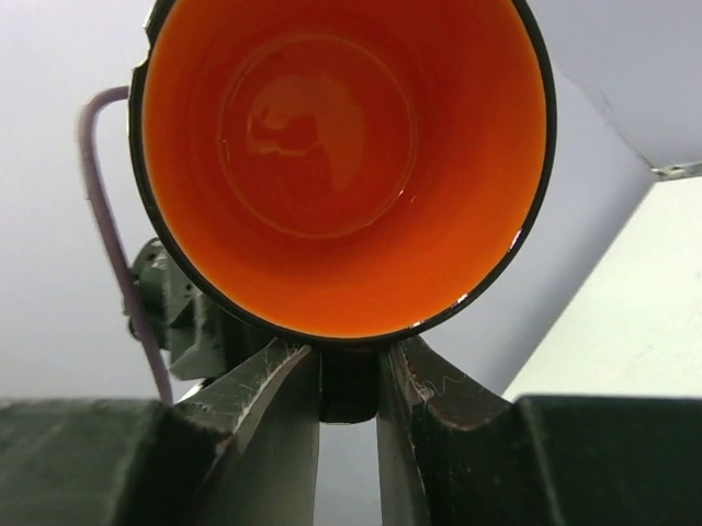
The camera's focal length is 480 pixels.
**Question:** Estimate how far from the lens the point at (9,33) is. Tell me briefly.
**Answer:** It's about 63.4 cm away.

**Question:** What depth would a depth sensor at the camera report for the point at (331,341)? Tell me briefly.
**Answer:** That's 10.5 cm.

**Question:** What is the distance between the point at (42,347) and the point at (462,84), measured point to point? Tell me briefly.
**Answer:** About 72.2 cm apart.

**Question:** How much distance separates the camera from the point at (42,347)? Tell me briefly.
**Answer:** About 66.0 cm.

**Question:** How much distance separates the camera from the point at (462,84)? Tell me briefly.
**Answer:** That's 12.5 cm.

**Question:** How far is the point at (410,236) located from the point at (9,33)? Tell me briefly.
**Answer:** Around 74.9 cm.

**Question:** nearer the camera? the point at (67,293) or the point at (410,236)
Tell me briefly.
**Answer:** the point at (410,236)

